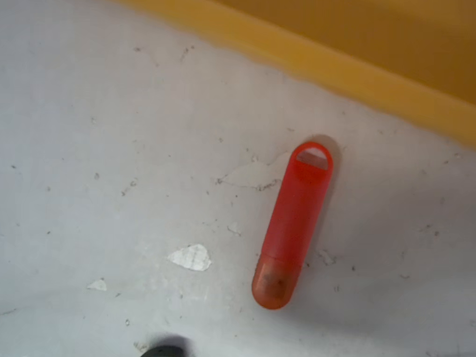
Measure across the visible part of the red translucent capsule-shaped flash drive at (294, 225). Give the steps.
Physical span ≈ 1.8 cm
Endpoints: (271, 218), (314, 232)
Apparent span = √((314 - 271)² + (232 - 218)²) = 45 px
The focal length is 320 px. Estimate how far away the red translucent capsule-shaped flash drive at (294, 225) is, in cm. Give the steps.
Distance from the camera = focal length · physical span / apparent span = 320 · 1.8 / 45 = 12.8 cm
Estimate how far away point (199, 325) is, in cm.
13.9
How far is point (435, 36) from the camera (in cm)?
11.3
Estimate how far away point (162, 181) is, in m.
0.133
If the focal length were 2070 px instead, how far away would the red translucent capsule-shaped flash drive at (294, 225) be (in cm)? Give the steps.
Distance from the camera = focal length · physical span / apparent span = 2070 · 1.8 / 45 = 82.8 cm
